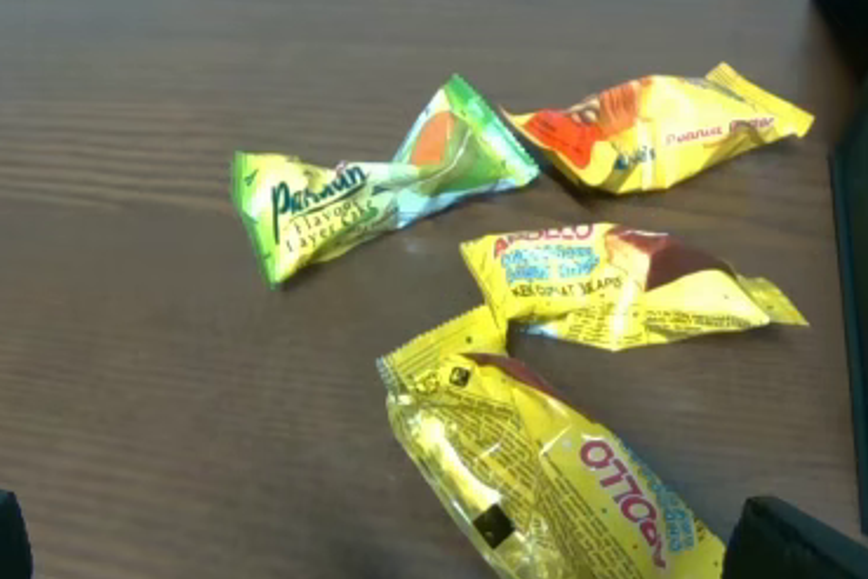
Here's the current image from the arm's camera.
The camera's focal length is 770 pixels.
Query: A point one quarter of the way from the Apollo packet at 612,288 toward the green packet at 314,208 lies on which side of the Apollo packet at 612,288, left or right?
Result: left
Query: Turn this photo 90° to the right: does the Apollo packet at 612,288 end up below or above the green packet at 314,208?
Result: below
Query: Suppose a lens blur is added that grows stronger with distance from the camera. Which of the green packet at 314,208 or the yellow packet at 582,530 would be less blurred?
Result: the yellow packet
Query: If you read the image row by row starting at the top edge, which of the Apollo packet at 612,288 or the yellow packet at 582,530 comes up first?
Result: the Apollo packet
